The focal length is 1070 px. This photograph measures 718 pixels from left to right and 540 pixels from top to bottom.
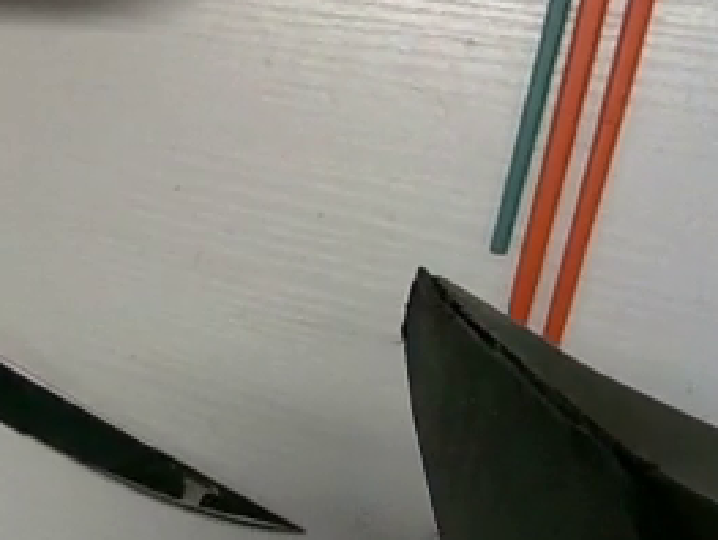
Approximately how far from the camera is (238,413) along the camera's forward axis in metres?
0.302

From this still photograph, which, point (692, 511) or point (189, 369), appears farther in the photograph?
point (189, 369)

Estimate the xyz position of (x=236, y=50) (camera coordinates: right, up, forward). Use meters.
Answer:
(-0.034, 0.061, 0.291)

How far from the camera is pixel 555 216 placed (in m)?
0.285

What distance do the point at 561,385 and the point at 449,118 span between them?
0.604ft

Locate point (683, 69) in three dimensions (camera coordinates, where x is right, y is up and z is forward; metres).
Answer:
(0.078, 0.050, 0.277)

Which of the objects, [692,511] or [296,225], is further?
[296,225]

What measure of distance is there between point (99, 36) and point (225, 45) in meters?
0.037

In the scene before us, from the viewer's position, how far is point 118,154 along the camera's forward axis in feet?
0.978

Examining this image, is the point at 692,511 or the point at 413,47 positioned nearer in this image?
the point at 692,511

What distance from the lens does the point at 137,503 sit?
309 millimetres

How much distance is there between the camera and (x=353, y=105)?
289 millimetres

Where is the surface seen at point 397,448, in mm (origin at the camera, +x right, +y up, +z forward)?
(9, -47, 298)

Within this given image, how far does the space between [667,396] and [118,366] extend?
14.6 centimetres

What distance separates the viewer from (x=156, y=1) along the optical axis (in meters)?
0.292

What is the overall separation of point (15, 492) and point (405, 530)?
0.115m

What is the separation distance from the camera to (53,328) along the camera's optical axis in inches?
12.08

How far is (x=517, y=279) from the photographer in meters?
0.288

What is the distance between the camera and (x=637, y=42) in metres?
0.277

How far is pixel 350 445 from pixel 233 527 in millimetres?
42

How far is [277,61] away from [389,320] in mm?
76
